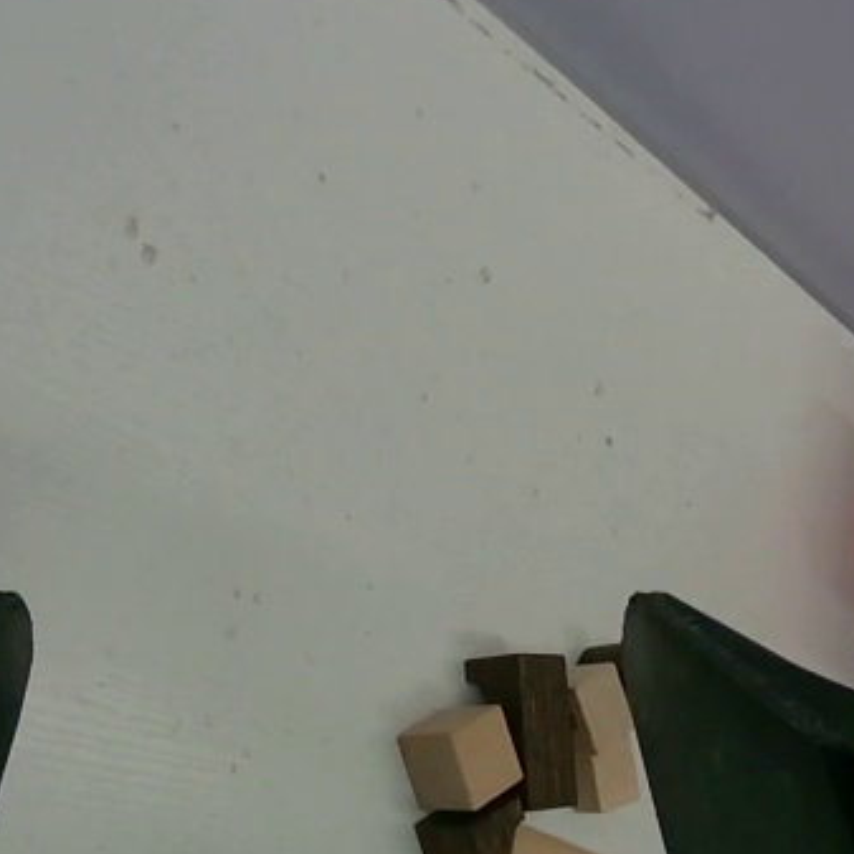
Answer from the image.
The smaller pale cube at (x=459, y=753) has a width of 4.1cm.
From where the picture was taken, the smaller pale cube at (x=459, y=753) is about 35.9cm away.
